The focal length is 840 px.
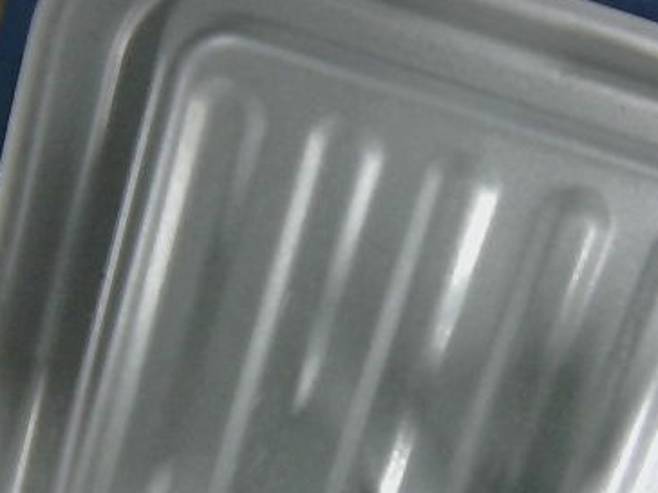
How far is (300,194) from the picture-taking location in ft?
0.472

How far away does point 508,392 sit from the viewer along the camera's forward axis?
145mm

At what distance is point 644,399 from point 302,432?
6.1 centimetres

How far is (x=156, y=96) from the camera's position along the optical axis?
144mm

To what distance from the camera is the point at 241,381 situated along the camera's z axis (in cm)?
15.0

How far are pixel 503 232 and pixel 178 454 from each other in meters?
0.071

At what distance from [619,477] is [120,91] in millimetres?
109

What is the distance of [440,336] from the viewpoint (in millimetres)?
145

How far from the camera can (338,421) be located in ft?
0.488

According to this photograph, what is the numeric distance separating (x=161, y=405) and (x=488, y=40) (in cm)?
8.4

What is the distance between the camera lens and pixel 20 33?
0.483ft

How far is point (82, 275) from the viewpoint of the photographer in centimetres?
14.9

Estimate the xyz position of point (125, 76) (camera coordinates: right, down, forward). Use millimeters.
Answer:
(-33, -28, 143)

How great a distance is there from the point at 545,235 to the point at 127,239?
0.234ft

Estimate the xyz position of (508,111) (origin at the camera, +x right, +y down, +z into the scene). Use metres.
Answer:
(0.030, -0.022, 0.138)

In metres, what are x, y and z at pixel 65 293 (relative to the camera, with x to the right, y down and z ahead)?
(-0.045, 0.008, 0.150)

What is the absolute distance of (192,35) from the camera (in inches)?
5.57

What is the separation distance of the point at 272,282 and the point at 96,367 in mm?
35
